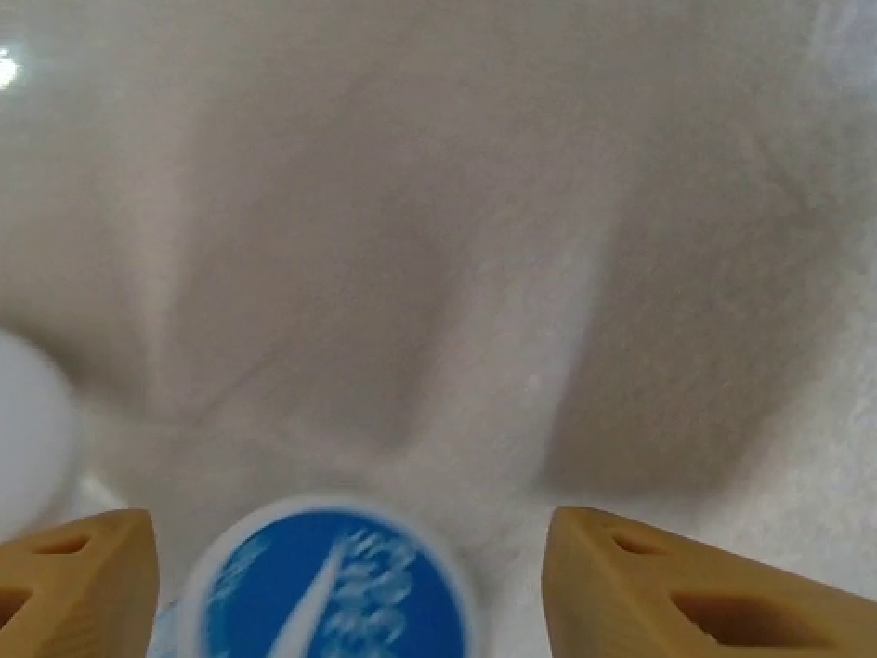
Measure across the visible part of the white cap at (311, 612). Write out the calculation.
Physical span ≈ 2.9 cm
Edge pixels: (181, 612), (478, 612)
Span in the image = 478 - 181 = 297 px
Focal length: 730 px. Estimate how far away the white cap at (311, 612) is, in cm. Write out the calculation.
Distance = focal length · physical span / span in the image = 730 · 2.9 / 297 = 7.1 cm
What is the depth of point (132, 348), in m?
0.10
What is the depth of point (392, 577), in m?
0.07
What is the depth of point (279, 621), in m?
0.07
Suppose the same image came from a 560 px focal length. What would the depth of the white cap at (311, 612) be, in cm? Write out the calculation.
Distance = focal length · physical span / span in the image = 560 · 2.9 / 297 = 5.5 cm
